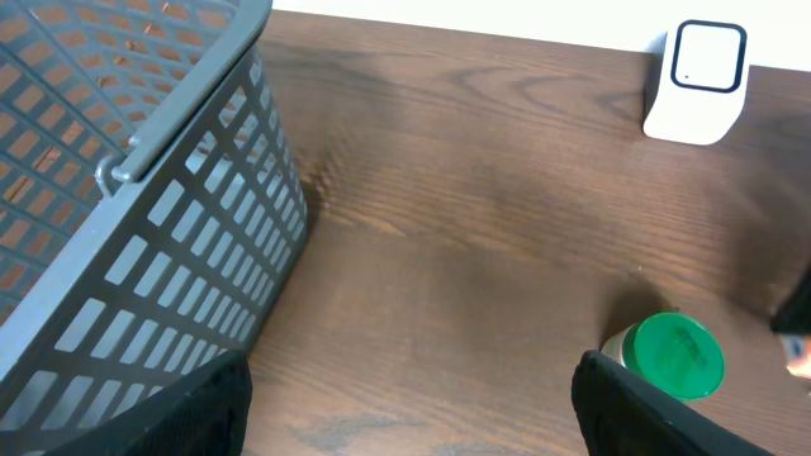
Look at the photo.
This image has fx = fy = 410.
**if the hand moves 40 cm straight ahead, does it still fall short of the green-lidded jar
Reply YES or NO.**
NO.

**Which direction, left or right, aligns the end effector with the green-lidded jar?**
right

